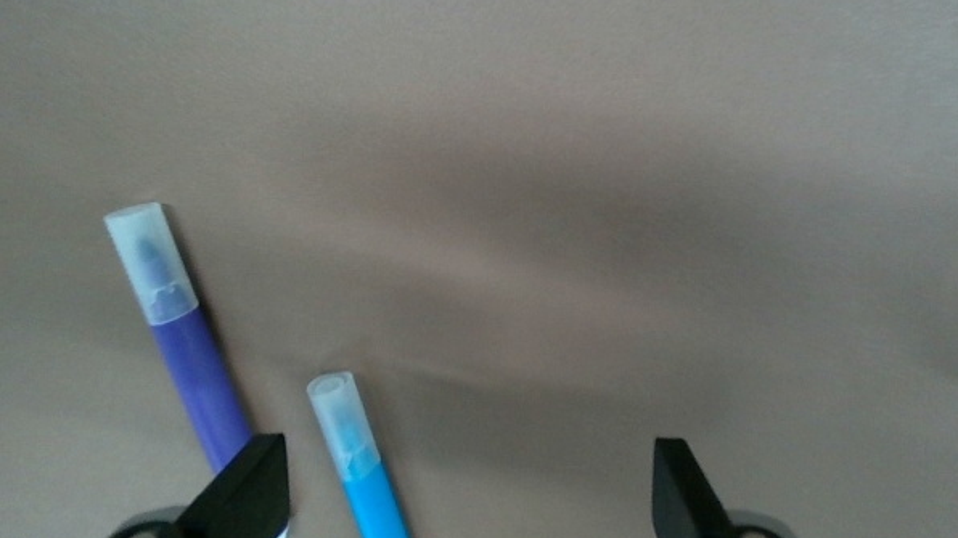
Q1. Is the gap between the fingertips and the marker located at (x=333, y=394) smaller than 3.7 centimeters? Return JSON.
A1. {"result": false}

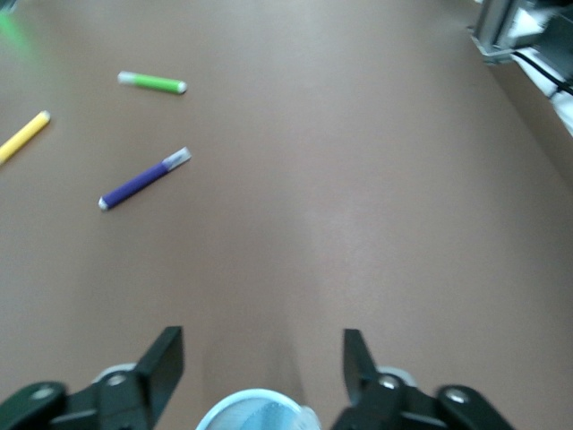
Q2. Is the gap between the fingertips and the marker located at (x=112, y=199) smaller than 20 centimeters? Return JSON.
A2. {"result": false}

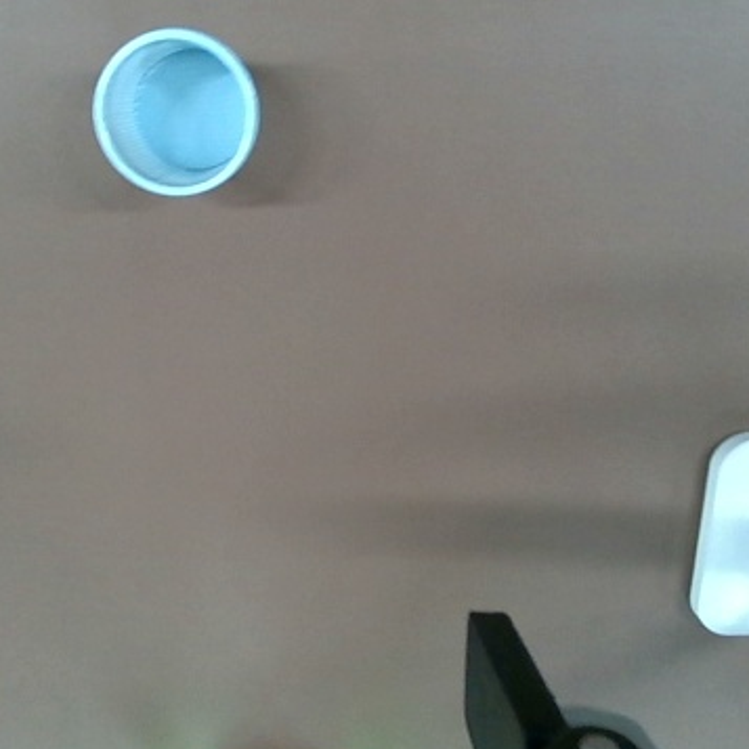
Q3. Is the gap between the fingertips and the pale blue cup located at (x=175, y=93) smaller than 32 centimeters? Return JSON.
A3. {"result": false}

